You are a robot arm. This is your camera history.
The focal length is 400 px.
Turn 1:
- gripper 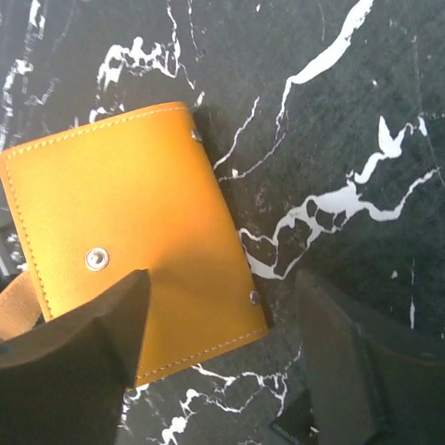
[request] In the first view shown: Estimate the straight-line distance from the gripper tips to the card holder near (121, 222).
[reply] 4.4 centimeters
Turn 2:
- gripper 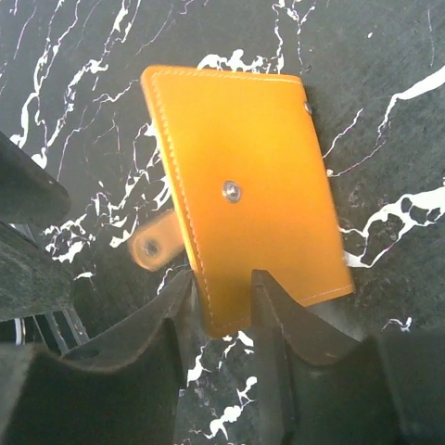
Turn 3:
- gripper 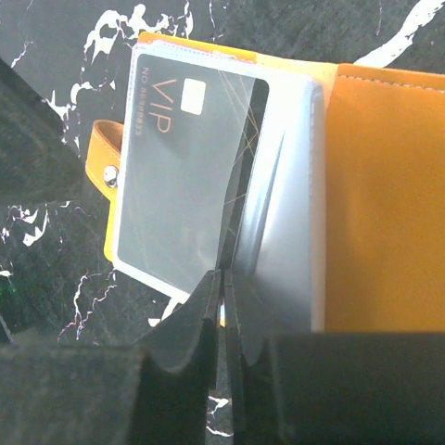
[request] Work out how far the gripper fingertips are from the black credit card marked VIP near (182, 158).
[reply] 4.7 centimeters
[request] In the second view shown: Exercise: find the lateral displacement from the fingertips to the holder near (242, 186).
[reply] Right 0.8 centimeters
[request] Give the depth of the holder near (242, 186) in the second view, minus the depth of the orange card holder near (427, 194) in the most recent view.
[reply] 7.3 centimeters
